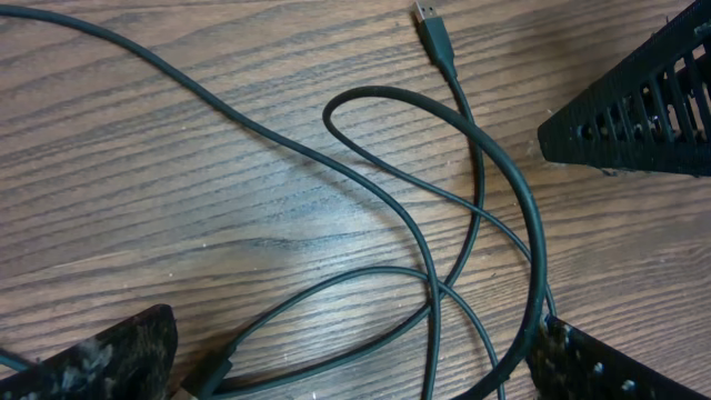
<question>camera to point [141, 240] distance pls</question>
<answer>163 mm.</answer>
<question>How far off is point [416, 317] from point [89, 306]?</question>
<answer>148 mm.</answer>
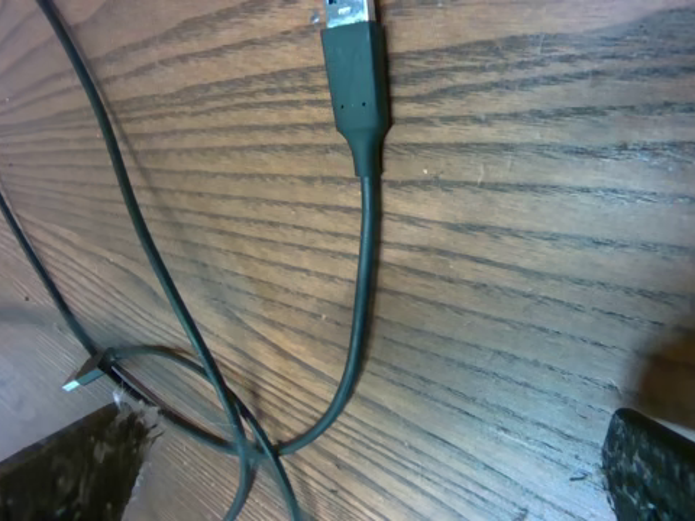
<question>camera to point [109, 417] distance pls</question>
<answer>86 mm.</answer>
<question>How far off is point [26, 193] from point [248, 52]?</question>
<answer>205 mm.</answer>
